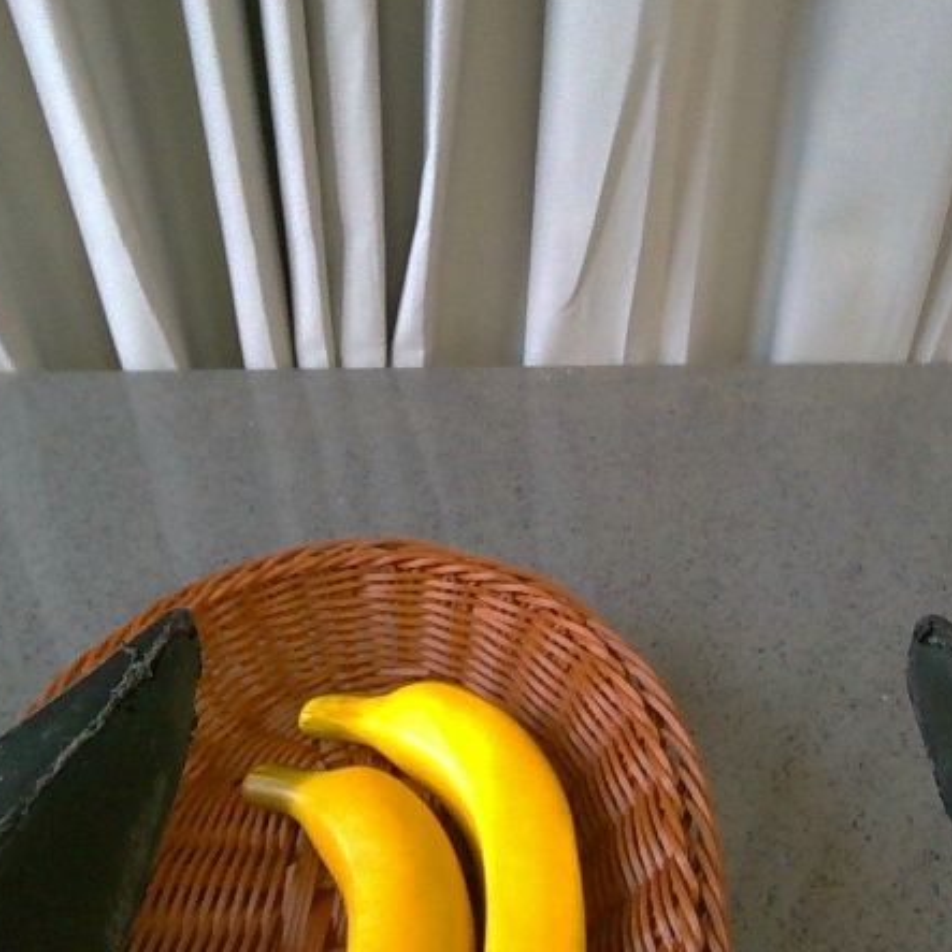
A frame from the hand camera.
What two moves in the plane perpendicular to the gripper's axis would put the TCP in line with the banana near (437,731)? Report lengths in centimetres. The alignment correction needed for the banana near (437,731) in the gripper's frame is 2.5 centimetres to the left and 17.6 centimetres down.
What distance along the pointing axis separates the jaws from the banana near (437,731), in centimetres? Looks like 14.1 centimetres.
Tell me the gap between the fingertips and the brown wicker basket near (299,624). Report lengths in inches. 11.3 inches from the fingertips.
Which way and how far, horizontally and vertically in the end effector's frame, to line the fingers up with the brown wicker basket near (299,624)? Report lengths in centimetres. It's 8.8 centimetres to the left and 18.1 centimetres down.
